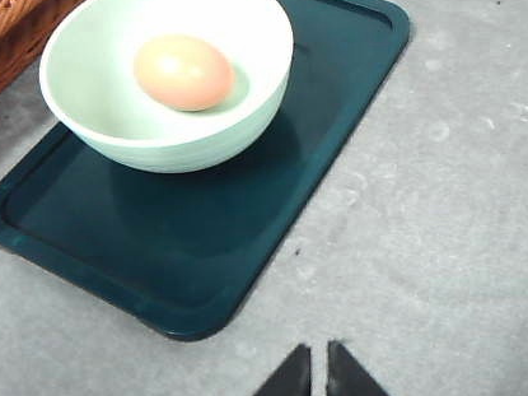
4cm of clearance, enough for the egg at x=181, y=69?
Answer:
Nope
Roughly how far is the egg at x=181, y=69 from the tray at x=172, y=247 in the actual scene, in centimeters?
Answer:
10.2cm
